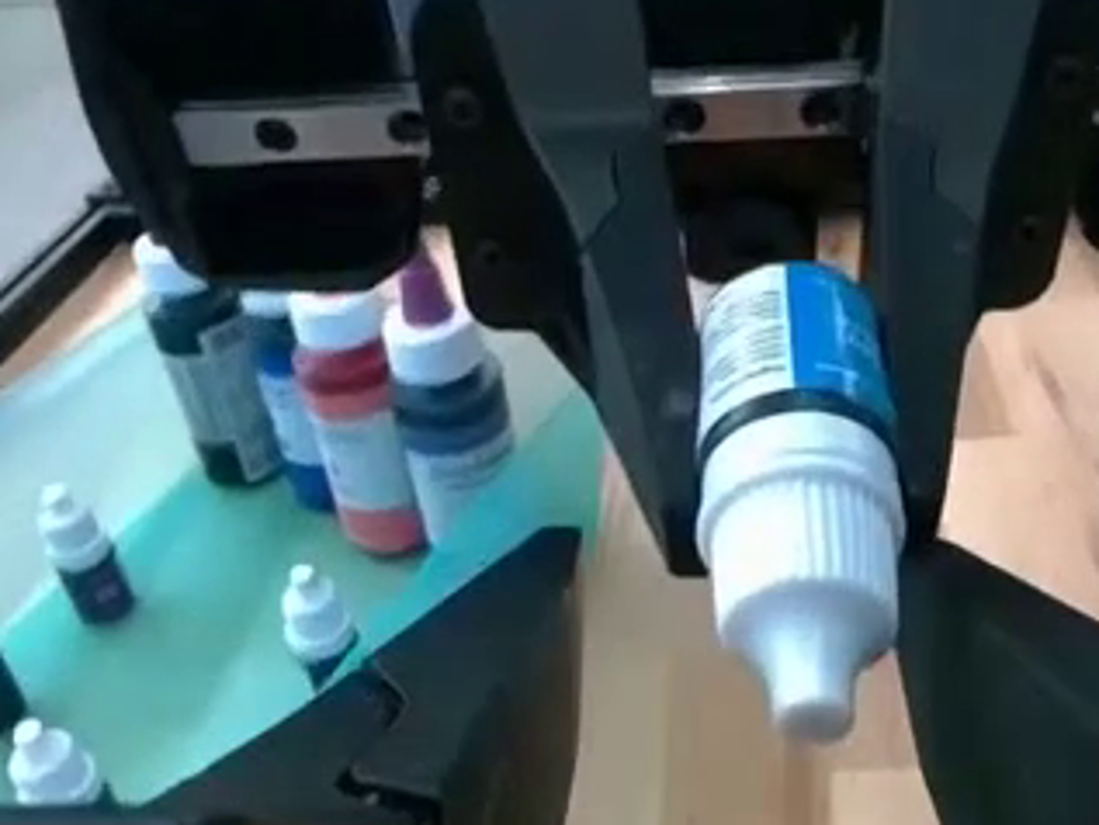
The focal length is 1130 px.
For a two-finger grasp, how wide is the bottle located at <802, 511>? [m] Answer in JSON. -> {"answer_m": 0.016}
